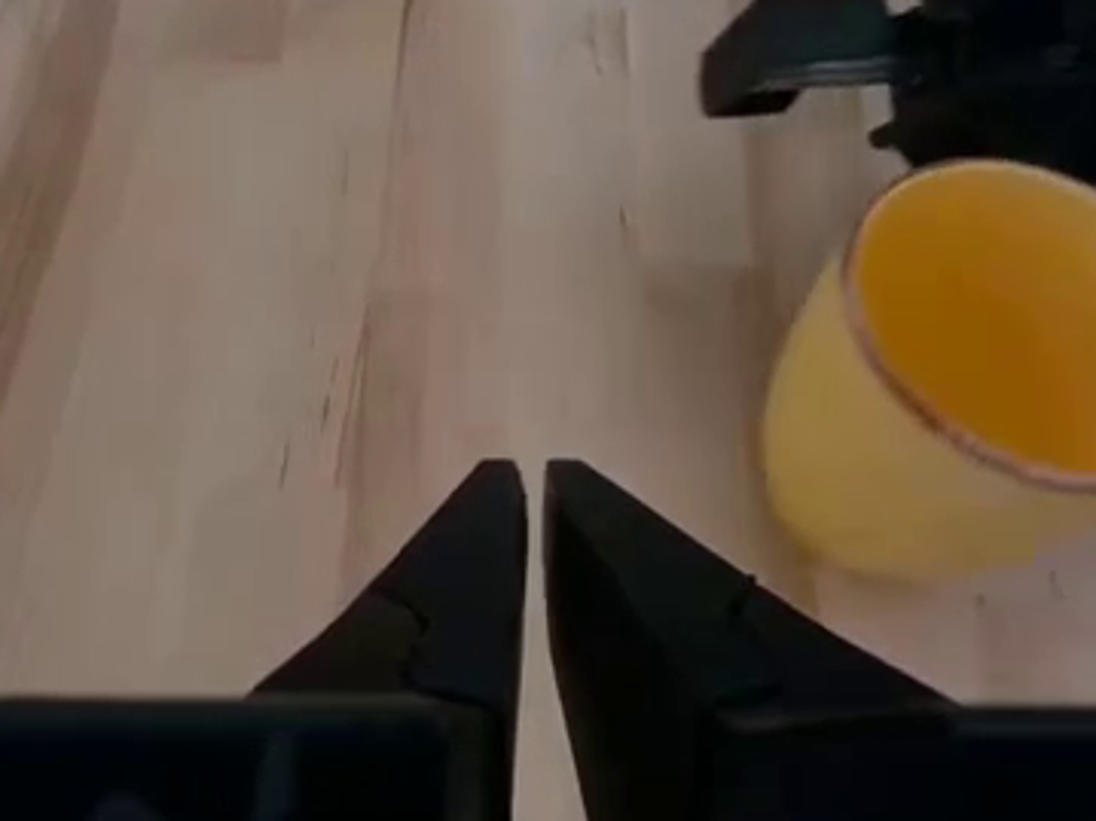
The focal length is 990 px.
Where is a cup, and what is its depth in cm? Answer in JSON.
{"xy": [1008, 370], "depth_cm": 25.5}
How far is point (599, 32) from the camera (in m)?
0.412
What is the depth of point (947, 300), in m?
0.255
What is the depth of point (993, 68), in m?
0.257
